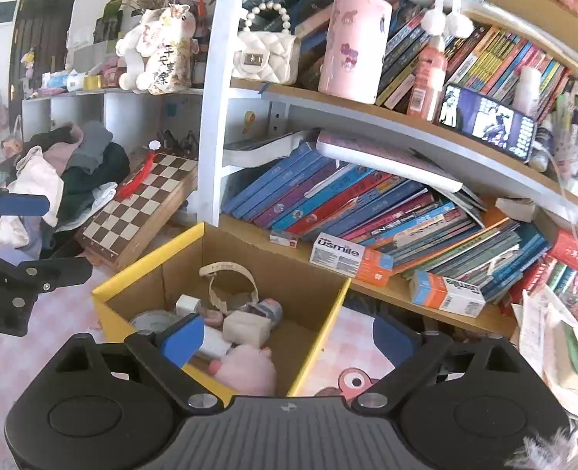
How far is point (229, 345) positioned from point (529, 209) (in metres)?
0.61

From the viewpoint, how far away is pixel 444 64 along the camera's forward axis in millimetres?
316

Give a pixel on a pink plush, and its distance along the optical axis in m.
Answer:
[246, 368], 0.285 m

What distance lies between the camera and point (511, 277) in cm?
43.3

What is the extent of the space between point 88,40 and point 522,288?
165.5 centimetres

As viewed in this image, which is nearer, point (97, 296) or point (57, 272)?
point (57, 272)

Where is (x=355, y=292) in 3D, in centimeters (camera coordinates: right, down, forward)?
(12.7, 10.9, 53.4)

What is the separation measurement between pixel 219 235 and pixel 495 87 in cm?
50.3

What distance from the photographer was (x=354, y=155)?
35.6cm

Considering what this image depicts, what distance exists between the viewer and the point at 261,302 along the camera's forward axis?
440mm

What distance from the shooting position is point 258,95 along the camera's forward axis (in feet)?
1.72

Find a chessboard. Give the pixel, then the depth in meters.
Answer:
(138,206), 0.492 meters

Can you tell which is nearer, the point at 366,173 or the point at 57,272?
the point at 57,272

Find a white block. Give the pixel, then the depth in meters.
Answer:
(244, 327), 0.344 meters

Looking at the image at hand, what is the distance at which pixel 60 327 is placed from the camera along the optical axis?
321 millimetres

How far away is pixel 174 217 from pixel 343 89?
460 millimetres

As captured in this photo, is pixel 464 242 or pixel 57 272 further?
pixel 464 242

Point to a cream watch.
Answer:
[229,279]

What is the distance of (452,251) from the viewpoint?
46.6cm

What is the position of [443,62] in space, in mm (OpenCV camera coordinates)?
(219, -247, 315)

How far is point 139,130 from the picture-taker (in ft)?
2.46
